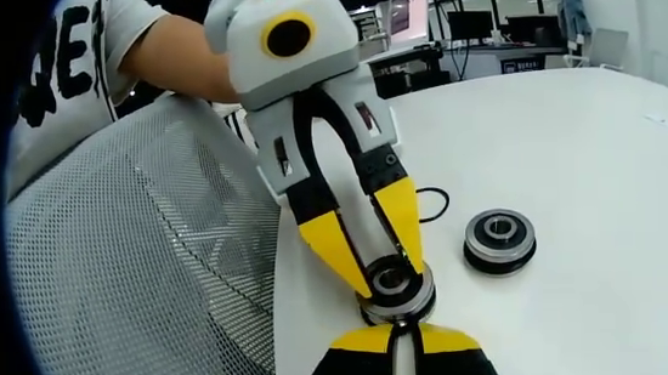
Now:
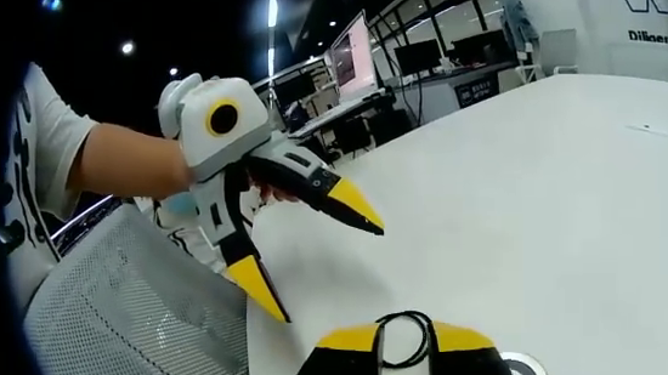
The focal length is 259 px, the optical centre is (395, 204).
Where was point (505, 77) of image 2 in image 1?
[552, 60]
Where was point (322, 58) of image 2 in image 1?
[373, 10]
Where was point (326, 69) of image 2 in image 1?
[375, 21]
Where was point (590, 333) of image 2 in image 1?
[573, 227]
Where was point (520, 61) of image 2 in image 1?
[569, 50]
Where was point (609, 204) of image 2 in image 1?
[607, 157]
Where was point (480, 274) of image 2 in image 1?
[491, 175]
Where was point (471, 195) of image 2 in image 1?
[495, 130]
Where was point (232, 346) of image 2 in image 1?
[266, 214]
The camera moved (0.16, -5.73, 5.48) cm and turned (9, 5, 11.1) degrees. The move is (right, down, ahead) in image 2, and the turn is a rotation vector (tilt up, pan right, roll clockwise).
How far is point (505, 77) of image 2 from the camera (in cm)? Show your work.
Match in image 1: (552, 60)
Lens distortion: too large to triangulate
Estimated depth ≈ 192.2 cm
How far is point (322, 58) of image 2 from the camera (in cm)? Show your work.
Match in image 1: (373, 10)
Lens distortion: too large to triangulate
Estimated depth ≈ 444.4 cm
